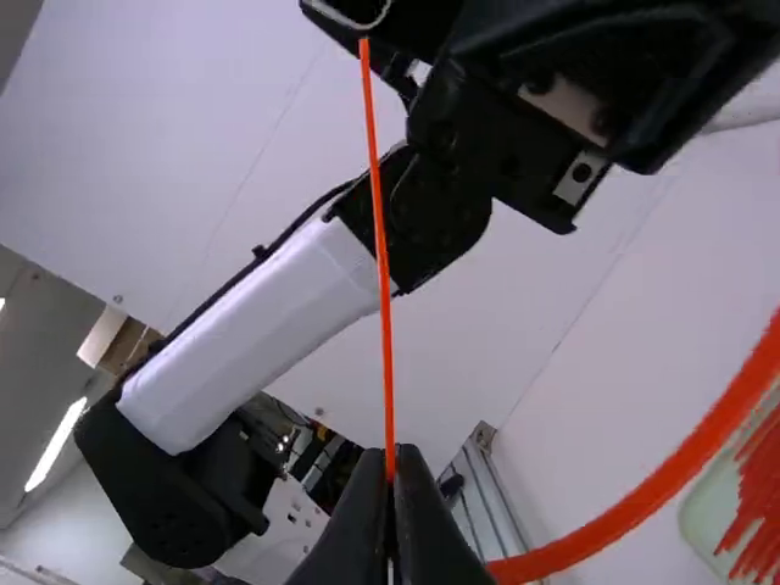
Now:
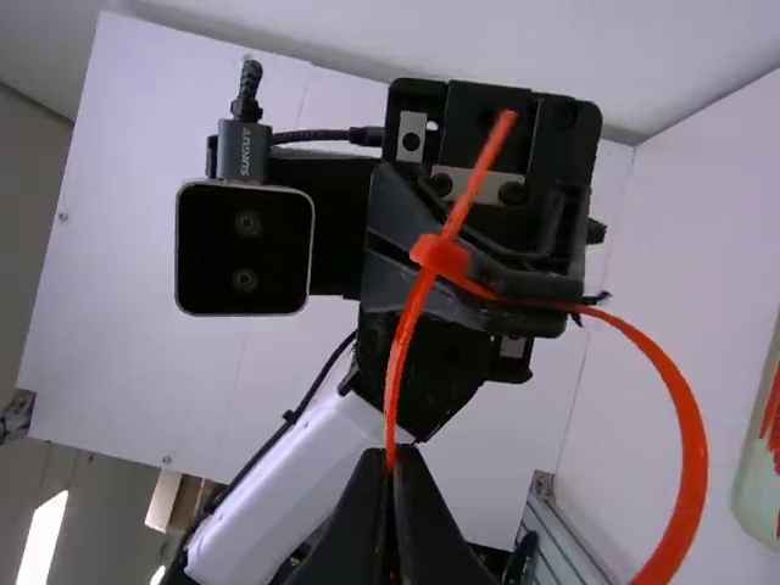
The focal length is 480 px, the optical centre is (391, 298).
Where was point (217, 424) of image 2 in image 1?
[180, 279]
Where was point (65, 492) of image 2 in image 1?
[3, 300]
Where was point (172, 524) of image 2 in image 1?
[104, 362]
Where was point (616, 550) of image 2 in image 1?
[538, 516]
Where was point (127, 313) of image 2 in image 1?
[112, 129]
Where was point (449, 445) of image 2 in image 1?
[408, 372]
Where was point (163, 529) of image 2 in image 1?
[94, 365]
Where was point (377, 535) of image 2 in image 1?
on the gripper
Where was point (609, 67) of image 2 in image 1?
hidden
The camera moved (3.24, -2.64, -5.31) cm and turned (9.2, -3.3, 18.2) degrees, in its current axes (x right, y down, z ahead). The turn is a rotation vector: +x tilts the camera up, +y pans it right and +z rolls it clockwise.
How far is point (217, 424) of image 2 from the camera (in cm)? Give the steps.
Match in image 1: (180, 279)
Lens distortion: small
Without the rotation = (180, 279) rotated by (-9.2, 3.3, -18.2) degrees = (225, 417)
Disparity in x = 225 - 217 = 8 px, too small to triangulate
Depth by eye ≈ 84.0 cm
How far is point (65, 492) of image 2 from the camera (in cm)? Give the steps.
Match in image 1: (3, 300)
Lens distortion: small
Without the rotation = (3, 300) rotated by (-9.2, 3.3, -18.2) degrees = (66, 491)
Disparity in x = 66 - 65 = 1 px, too small to triangulate
Depth by eye ≈ 249.4 cm
